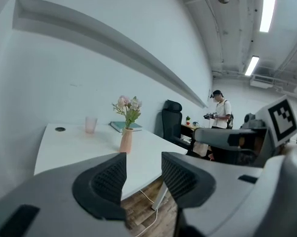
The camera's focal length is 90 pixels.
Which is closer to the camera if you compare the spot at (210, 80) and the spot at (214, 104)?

The spot at (210, 80)

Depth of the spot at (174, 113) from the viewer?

Roughly 1.42 metres

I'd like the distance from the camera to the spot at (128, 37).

Roughly 0.52 metres

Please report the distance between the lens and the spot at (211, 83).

Roughly 3.84 metres

